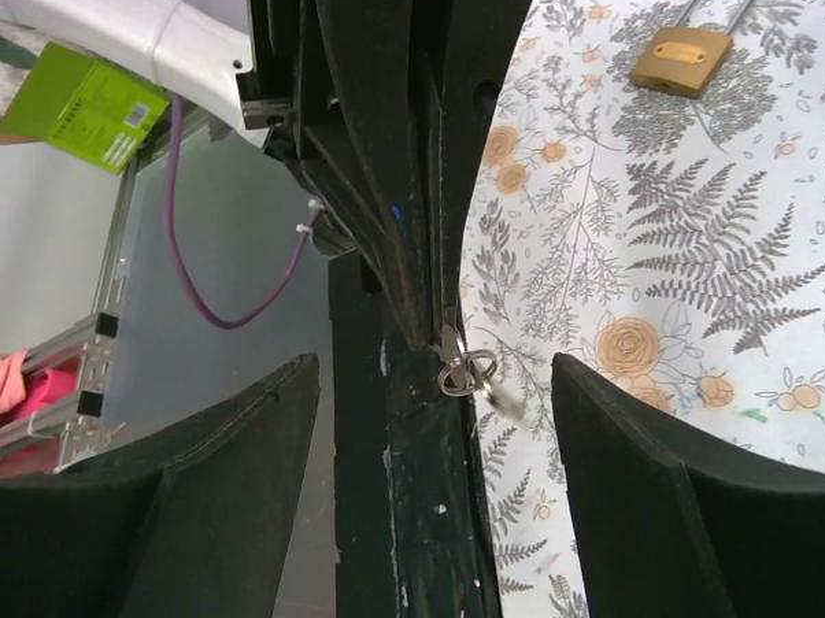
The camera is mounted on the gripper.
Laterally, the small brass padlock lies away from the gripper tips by 174 millimetres to the right.
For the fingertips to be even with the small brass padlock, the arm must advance 295 millimetres.
